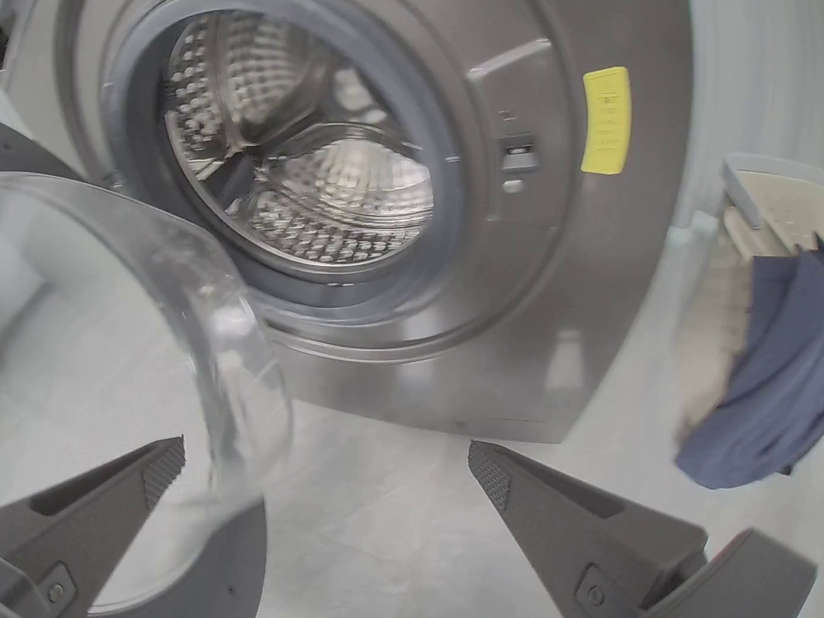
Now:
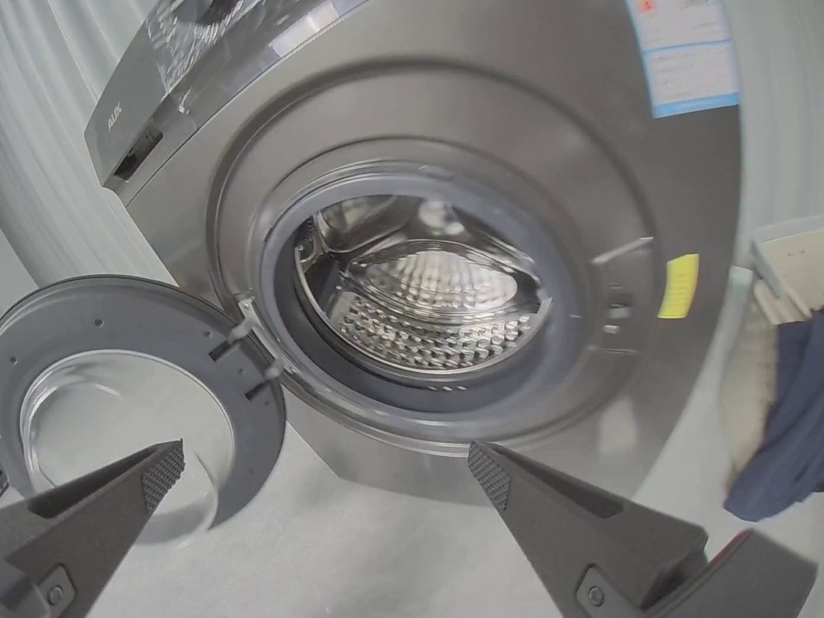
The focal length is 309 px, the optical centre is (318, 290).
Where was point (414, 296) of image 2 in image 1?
[330, 193]
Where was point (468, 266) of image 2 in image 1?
[389, 158]
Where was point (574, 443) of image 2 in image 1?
[486, 355]
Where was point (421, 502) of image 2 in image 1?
[340, 416]
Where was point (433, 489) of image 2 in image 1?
[348, 402]
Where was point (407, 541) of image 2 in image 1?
[324, 456]
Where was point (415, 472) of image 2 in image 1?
[324, 382]
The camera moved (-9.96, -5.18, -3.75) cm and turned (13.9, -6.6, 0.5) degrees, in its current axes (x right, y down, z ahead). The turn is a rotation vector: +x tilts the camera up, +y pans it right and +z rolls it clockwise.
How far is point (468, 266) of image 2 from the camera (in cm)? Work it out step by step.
Match in image 1: (389, 158)
Lens distortion: too large to triangulate
Depth by eye ≈ 51.7 cm
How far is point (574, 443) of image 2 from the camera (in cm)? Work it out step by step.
Match in image 1: (486, 355)
Lens distortion: too large to triangulate
Depth by eye ≈ 26.7 cm
